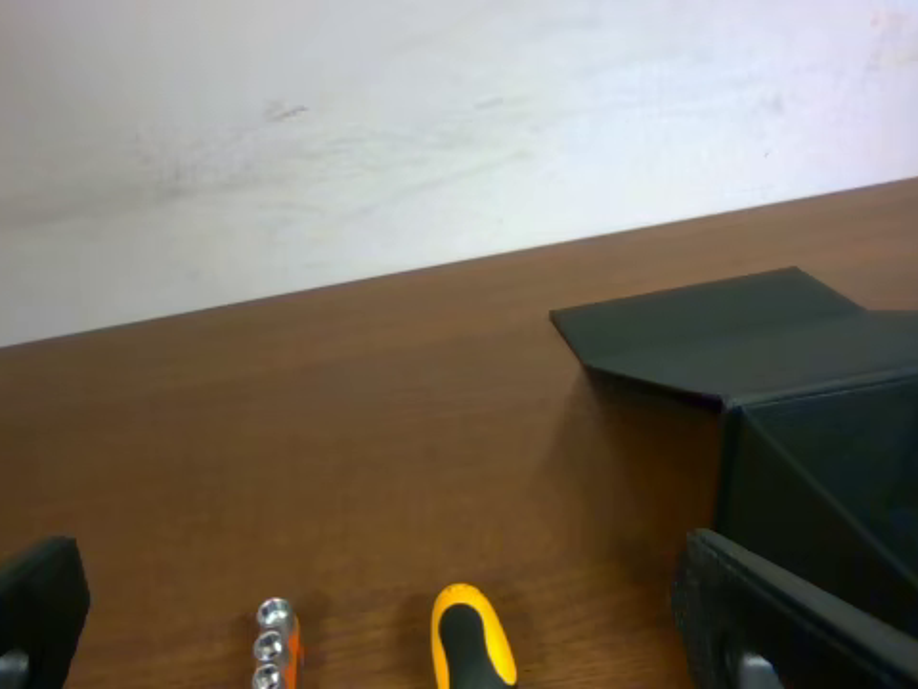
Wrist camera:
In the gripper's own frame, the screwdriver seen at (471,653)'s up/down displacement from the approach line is 13.2 centimeters down.
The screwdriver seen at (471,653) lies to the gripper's right.
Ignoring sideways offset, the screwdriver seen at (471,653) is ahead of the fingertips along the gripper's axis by 8.6 centimeters.
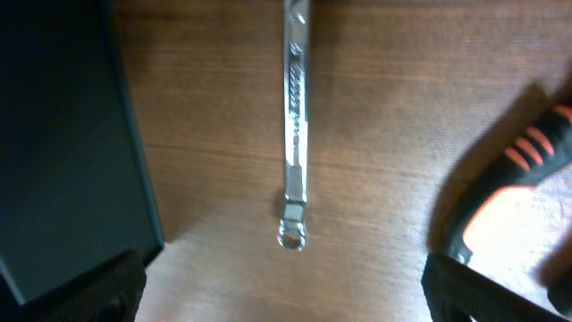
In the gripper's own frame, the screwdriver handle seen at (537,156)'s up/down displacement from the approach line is 2.8 centimeters up.
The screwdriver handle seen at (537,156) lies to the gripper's right.
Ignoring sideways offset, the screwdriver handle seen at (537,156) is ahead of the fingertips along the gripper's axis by 2.6 centimeters.
